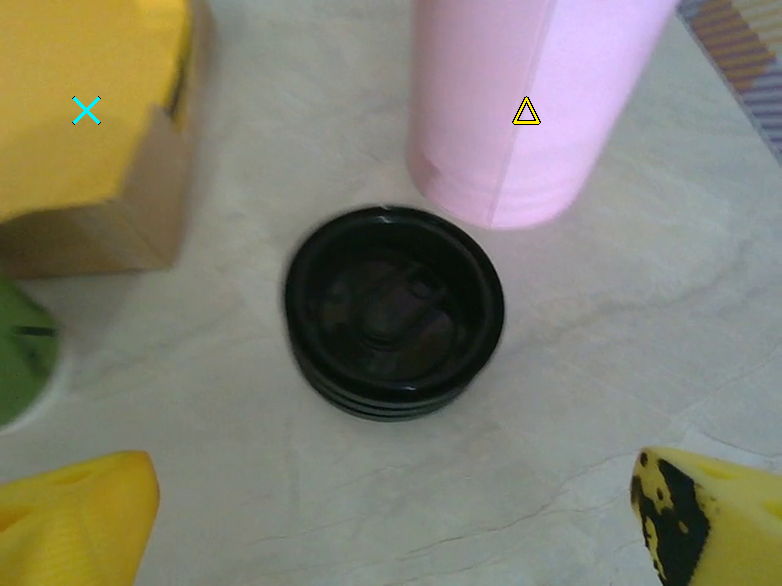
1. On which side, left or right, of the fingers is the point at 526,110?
right
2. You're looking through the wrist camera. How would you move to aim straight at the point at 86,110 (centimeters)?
left: 16.5 cm; up: 4.8 cm
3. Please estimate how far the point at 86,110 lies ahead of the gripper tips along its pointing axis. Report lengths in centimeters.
about 20.7 cm
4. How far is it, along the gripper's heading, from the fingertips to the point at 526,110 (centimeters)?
about 14.1 cm
